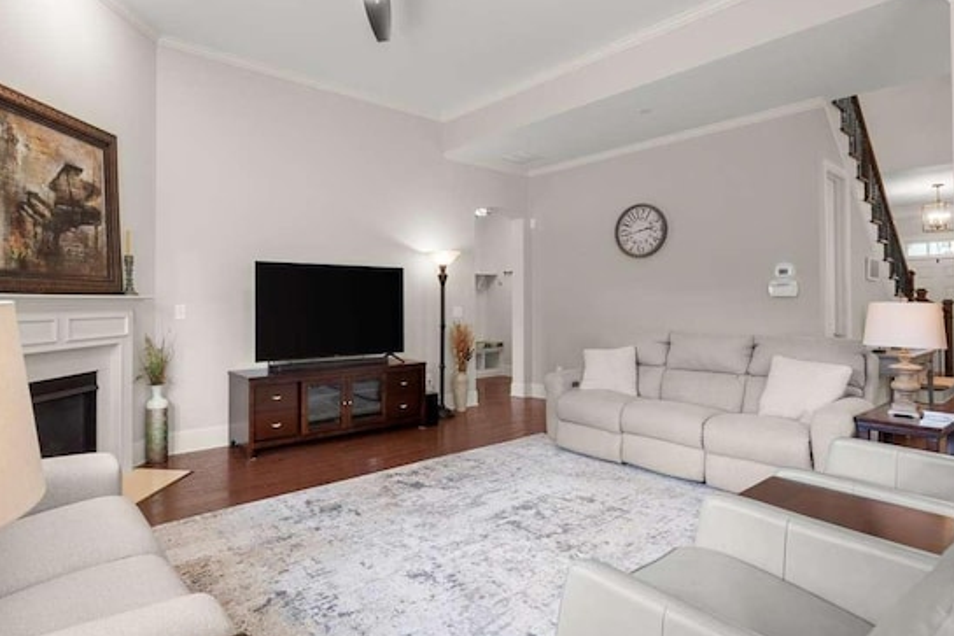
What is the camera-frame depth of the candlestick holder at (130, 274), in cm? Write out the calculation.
Opposite edges: (129, 254), (130, 295)
True size across the view ~ 27.6 cm
Size in pixels = sqrt((130 - 129)**2 + (295 - 254)**2) = 41 px
Focal length ~ 530 px
Distance from the camera = focal length * true size / size in pixels = 530 * 27.6 / 41 = 356.8 cm
